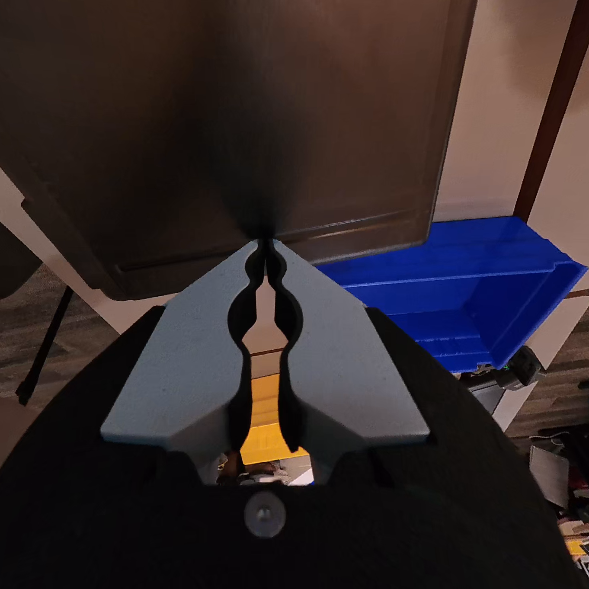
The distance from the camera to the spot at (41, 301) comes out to 147.6cm.
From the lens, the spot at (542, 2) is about 27.7cm away.
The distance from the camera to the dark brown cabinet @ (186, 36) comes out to 9.0cm.
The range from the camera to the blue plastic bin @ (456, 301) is 57.3cm.
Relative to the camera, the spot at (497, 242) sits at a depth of 40.8cm.
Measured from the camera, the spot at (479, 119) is 34.6cm away.
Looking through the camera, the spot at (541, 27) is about 29.1cm away.
